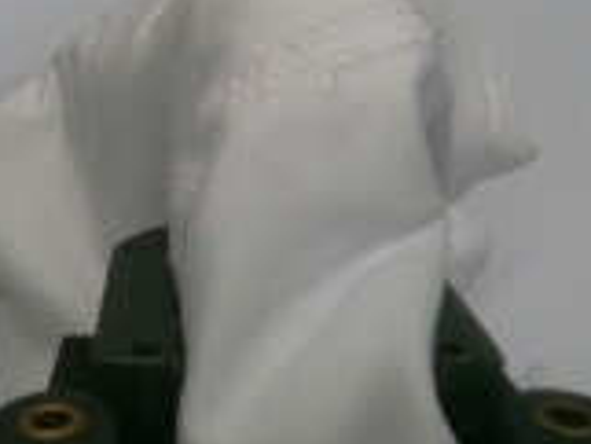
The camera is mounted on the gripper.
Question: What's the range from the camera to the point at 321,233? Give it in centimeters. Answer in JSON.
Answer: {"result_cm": 8.1}

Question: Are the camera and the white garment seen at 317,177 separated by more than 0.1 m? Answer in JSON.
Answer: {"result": false}

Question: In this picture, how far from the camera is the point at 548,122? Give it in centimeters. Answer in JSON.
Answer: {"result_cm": 24.5}

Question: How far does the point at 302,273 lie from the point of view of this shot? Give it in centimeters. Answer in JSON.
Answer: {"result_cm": 8.1}

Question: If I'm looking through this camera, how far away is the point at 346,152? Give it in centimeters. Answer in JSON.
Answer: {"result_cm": 8.2}

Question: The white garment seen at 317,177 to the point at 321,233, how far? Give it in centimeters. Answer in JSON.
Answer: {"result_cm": 0.6}

